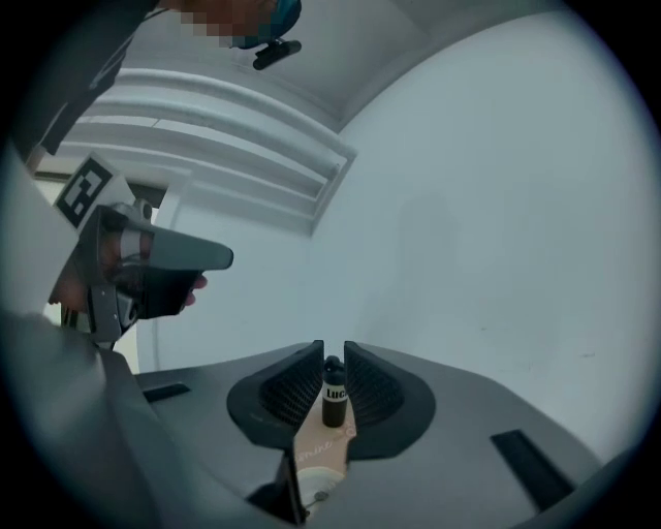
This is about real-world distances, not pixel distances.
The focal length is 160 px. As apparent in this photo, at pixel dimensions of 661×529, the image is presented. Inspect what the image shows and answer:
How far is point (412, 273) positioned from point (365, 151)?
2.551ft

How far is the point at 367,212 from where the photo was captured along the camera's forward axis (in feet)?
2.33

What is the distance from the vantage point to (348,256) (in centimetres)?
76.7

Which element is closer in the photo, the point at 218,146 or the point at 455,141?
the point at 455,141

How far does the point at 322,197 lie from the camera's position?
1.14 m

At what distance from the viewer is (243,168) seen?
96.6 centimetres

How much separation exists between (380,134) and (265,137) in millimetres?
677

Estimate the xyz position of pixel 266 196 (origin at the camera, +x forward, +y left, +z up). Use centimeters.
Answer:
(105.6, 48.3, 49.8)

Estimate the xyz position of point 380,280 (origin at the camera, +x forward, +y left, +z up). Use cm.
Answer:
(58.5, -18.8, -6.5)

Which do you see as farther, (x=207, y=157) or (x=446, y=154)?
(x=207, y=157)

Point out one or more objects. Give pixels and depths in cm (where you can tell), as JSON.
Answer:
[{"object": "bottle", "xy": [334, 394], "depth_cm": 34.4}, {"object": "cup", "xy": [316, 486]}]

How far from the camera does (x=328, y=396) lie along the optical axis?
0.34 meters

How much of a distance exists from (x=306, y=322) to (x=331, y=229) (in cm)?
63.5

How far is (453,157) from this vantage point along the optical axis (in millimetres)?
386

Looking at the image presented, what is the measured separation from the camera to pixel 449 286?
14.76 inches

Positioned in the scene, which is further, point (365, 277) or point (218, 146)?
point (218, 146)

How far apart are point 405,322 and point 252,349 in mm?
913

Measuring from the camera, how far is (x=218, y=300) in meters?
0.79
